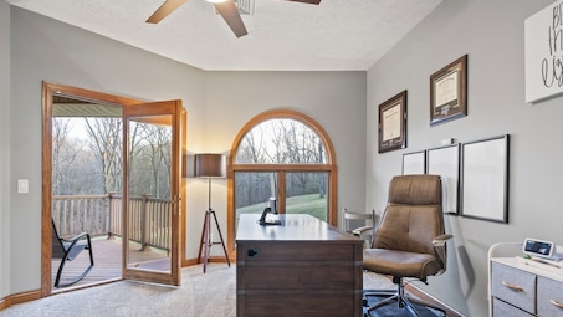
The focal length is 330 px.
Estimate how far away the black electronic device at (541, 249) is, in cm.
172.1
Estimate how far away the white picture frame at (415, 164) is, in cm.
351.4
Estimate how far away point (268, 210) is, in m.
2.807
